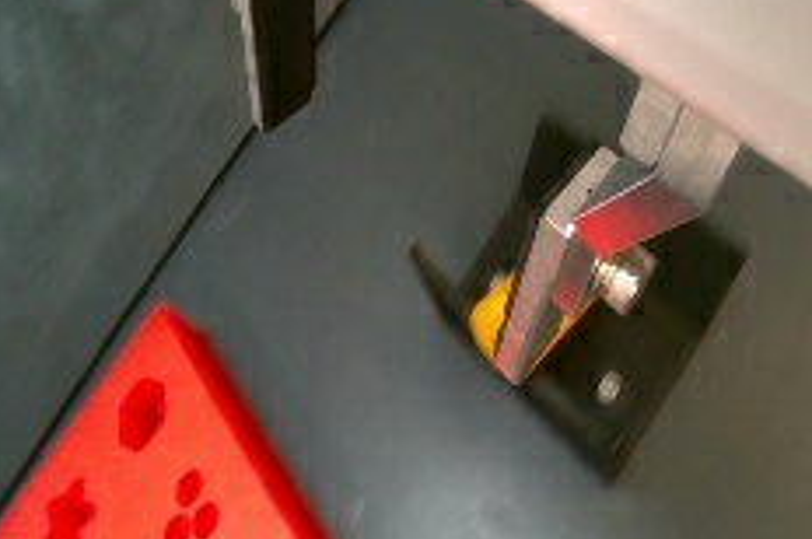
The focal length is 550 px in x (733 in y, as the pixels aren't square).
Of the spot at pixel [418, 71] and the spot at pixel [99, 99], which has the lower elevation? spot at pixel [418, 71]
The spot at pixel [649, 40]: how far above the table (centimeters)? 26.1
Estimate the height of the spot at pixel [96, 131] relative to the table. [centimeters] 7.1
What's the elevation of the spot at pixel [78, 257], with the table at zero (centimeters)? 4.2
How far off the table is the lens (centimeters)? 32.0
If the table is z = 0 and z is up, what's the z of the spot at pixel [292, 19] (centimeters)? 21.6
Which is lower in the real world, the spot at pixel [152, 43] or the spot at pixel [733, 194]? spot at pixel [733, 194]
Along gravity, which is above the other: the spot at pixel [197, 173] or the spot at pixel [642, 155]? spot at pixel [642, 155]
